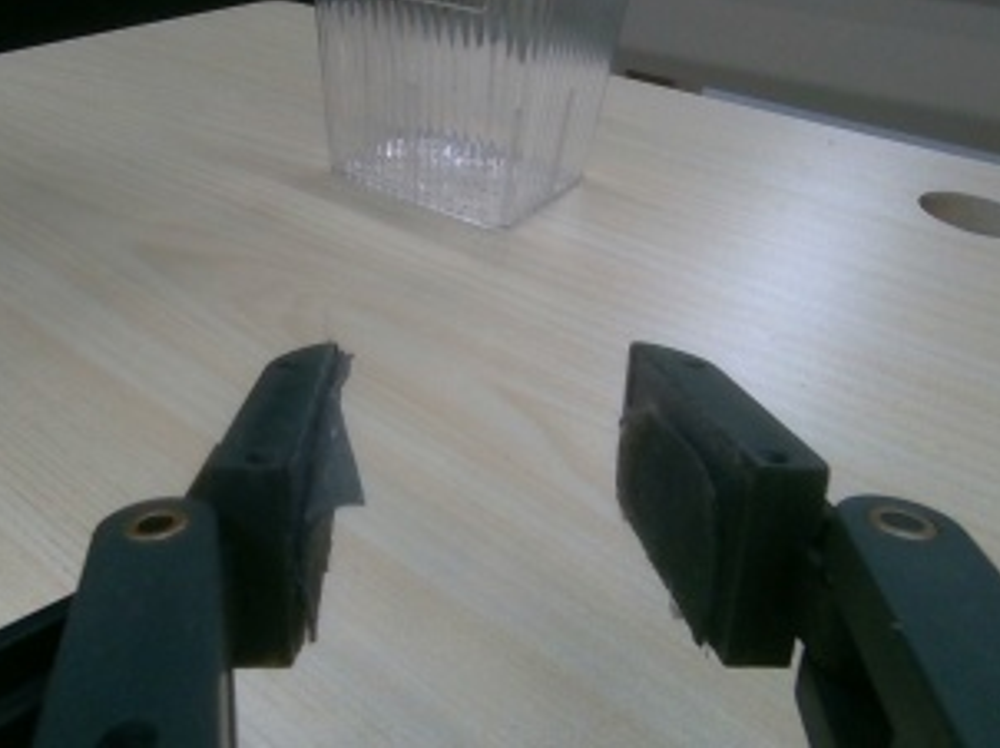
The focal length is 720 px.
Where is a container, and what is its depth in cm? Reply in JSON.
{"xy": [468, 38], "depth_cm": 25.9}
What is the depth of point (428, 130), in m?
0.289
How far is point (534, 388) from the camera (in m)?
0.221
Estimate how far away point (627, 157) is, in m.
0.370
